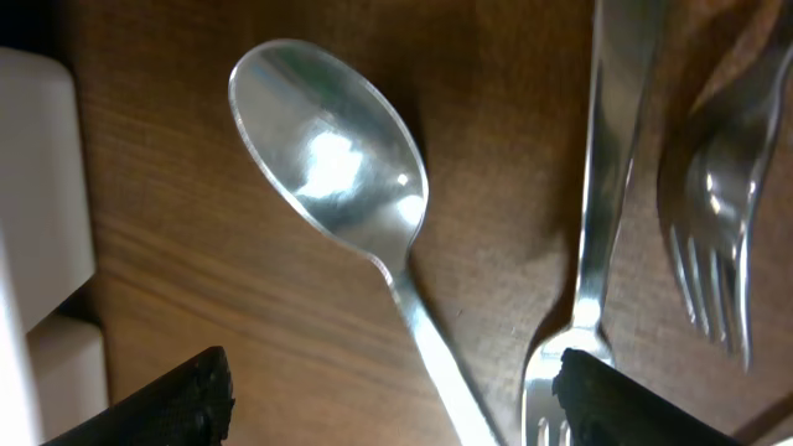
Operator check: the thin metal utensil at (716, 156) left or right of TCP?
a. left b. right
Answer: b.
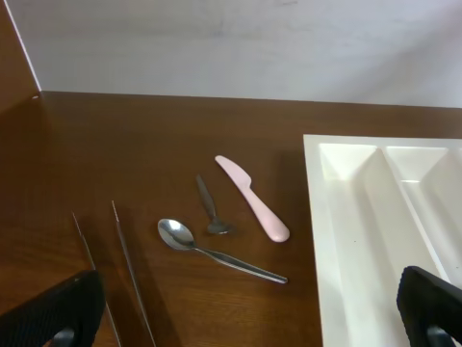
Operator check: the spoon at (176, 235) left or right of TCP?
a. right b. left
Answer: b.
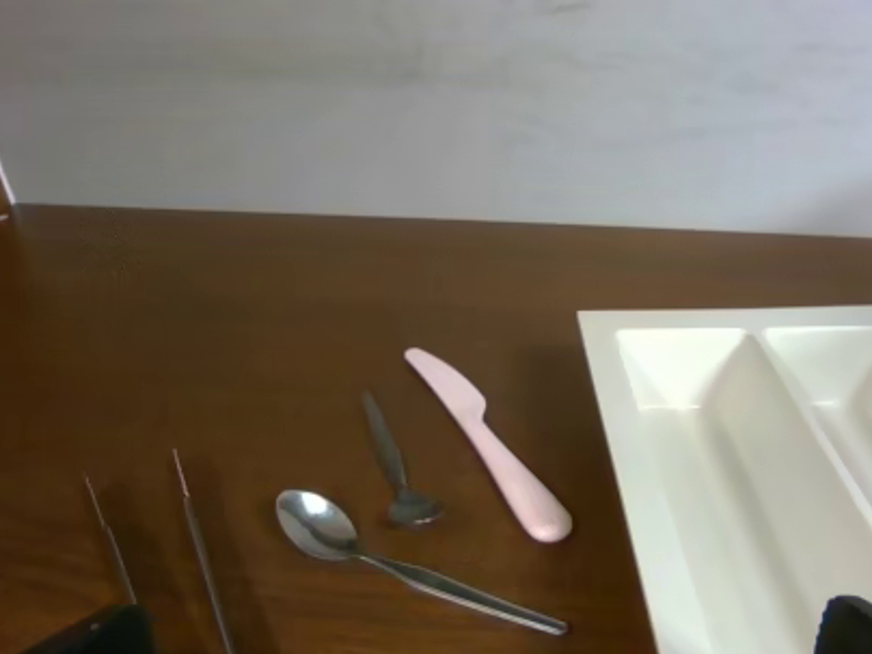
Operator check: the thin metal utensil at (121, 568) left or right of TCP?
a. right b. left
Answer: b.
